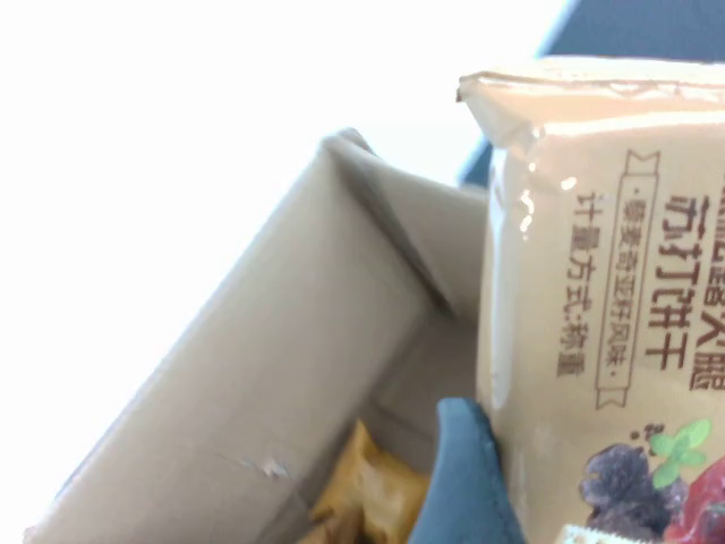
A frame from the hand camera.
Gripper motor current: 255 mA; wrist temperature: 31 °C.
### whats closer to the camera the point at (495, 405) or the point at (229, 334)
the point at (495, 405)

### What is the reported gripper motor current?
The reported gripper motor current is 255 mA.

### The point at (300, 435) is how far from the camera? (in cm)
approx. 45.9 centimeters

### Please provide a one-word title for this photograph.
Packaging

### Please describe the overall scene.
A beige packet printed with brown Chinese characters and pictures of fruit is in the foreground on the right, next to a blue fingertip-like part. Behind it is an open cardboard box with a shiny, golden-yellow item inside. The background is very bright, with a dark blue-grey area at the upper right.

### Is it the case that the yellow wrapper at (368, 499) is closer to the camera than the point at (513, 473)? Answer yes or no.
no

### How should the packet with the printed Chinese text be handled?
It should be gripped gently, so that its contents are not crushed and its wrapper is not torn.

